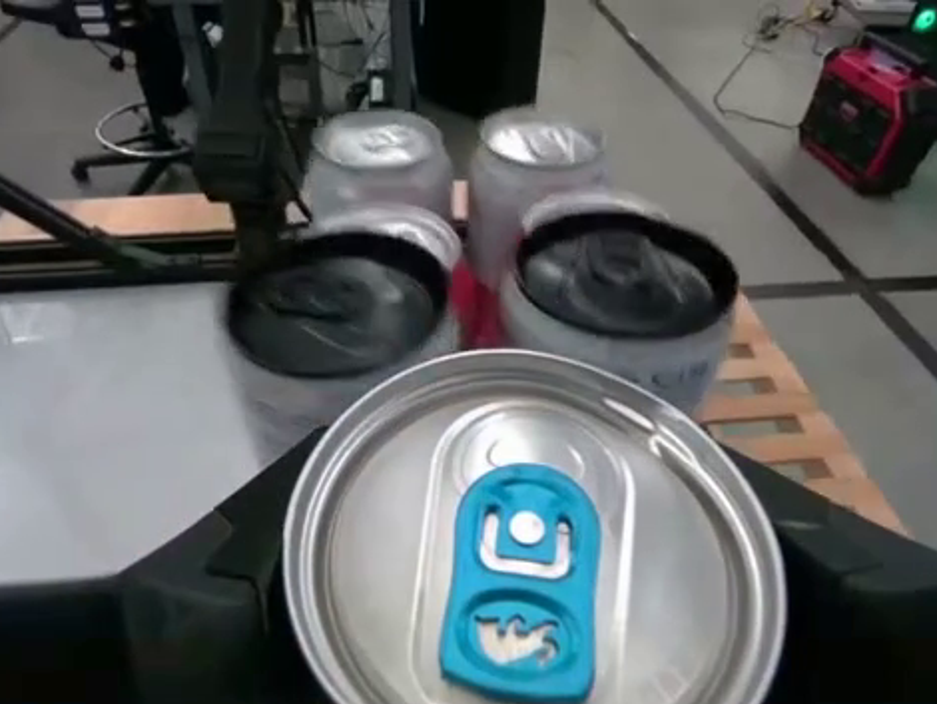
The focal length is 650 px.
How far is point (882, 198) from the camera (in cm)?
213.9
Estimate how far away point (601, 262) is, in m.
0.161
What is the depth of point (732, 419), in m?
0.339
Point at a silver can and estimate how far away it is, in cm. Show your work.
Pixel: (621, 286)
Endpoints: (517, 251), (730, 331)
Span in pixels = √((730 - 517)² + (331 - 251)²) = 228 px
True span ≈ 5.5 cm
Depth = focal length · true span / span in pixels = 650 · 5.5 / 228 = 15.7 cm
